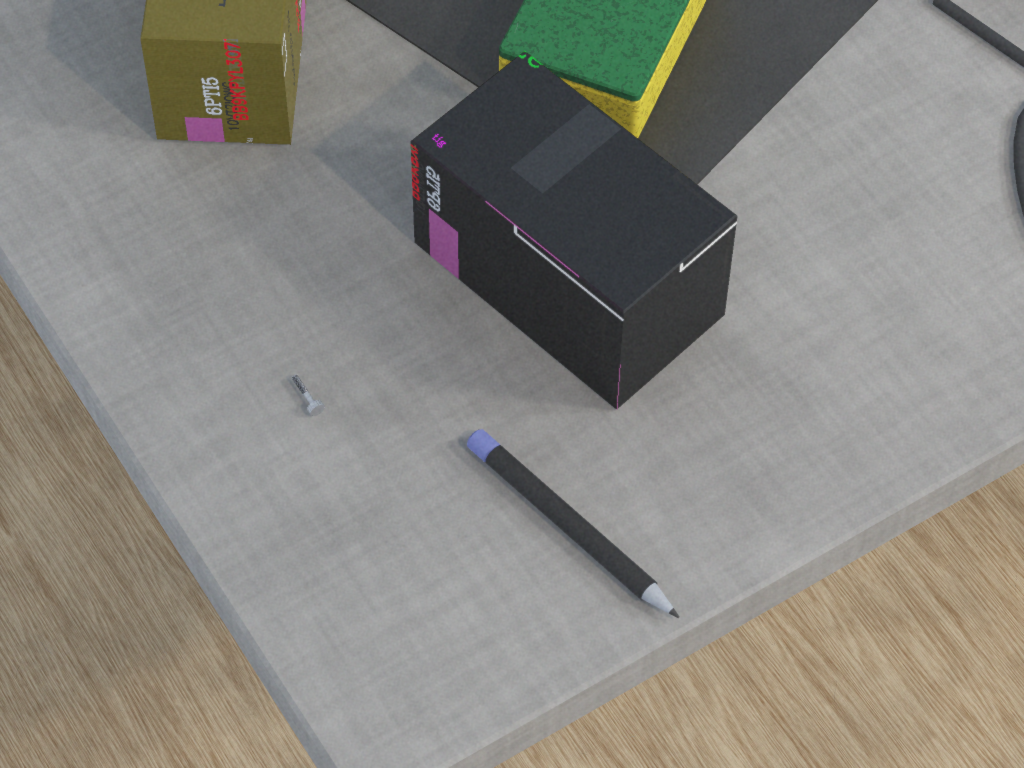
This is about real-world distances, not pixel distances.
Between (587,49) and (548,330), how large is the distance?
0.140m

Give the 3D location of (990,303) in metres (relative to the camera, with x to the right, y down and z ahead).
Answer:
(0.208, -0.035, 1.223)

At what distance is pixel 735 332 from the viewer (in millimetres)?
1214

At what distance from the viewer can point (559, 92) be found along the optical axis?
1.188 metres

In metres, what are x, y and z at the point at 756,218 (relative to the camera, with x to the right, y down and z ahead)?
(0.108, -0.073, 1.246)

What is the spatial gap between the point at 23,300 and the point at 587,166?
26.1 cm

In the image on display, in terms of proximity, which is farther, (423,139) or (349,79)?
(349,79)

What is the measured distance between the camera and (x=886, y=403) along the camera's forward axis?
1195mm

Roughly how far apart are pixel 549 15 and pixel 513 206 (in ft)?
0.458

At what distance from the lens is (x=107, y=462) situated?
6.654 ft

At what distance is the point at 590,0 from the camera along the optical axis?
126.4 cm

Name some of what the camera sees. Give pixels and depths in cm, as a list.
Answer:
- bolt (313, 404): 118.5 cm
- pen (568, 520): 115.3 cm

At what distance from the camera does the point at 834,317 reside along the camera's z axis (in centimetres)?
121.9

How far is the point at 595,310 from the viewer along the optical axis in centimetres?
114.7

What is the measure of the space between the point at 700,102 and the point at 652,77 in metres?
0.037

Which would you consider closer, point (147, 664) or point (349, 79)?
point (349, 79)

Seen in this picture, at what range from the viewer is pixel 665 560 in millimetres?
1154
